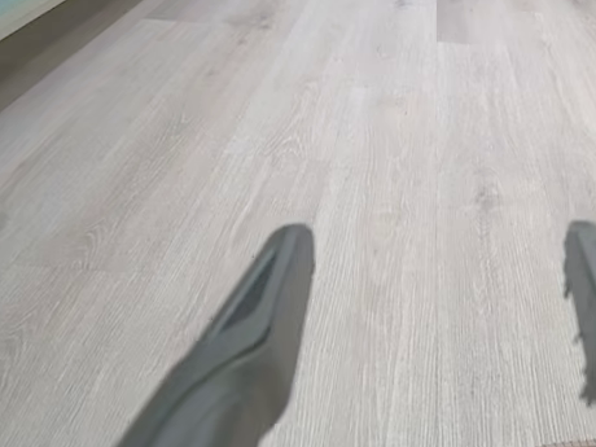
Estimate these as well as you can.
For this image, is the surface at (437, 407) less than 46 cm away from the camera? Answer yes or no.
no
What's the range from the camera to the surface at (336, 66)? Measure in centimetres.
148.7 cm
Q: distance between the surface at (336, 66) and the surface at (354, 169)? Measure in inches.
17.9 in
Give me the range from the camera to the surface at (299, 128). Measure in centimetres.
124.9 cm
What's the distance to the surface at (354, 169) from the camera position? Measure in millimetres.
1124 mm
